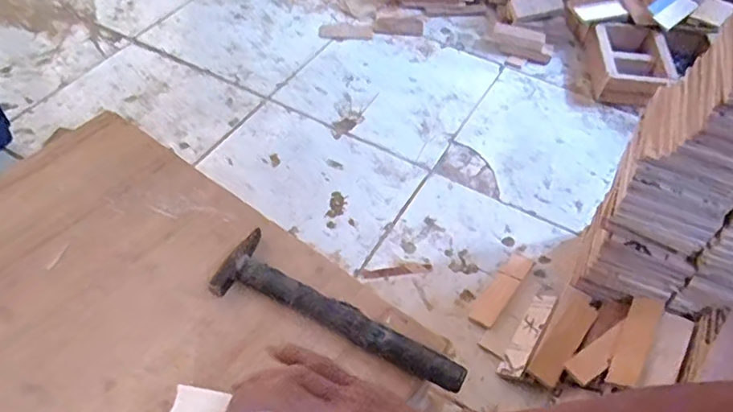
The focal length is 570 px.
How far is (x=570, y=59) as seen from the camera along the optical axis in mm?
1032

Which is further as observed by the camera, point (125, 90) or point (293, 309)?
point (125, 90)

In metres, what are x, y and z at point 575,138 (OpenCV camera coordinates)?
(0.331, -0.106, 0.896)

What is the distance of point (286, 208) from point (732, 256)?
52.8cm

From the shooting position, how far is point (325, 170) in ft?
2.751

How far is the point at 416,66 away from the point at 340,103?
168 millimetres

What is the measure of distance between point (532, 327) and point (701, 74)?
323mm

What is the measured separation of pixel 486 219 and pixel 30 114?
2.354ft

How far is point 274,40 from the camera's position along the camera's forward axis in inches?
40.54

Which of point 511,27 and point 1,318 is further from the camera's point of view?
point 511,27

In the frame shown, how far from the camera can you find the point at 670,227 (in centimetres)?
57.1

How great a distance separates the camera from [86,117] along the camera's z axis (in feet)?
2.888

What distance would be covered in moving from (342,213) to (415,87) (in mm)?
305

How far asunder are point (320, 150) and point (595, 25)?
0.549 m

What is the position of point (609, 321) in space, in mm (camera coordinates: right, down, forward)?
(289, 137, 673)

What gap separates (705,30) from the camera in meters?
0.968

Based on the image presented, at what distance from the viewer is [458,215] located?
2.601 ft

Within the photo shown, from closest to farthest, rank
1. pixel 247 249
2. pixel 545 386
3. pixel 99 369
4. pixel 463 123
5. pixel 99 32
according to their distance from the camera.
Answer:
pixel 99 369 < pixel 247 249 < pixel 545 386 < pixel 463 123 < pixel 99 32

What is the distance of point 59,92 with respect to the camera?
3.002 feet

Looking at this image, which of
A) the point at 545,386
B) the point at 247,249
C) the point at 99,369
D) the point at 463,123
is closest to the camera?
the point at 99,369

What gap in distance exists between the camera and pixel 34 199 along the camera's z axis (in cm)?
60.7

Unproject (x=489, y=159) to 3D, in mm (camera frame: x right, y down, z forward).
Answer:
(188, -71, 864)

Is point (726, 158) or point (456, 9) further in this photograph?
point (456, 9)
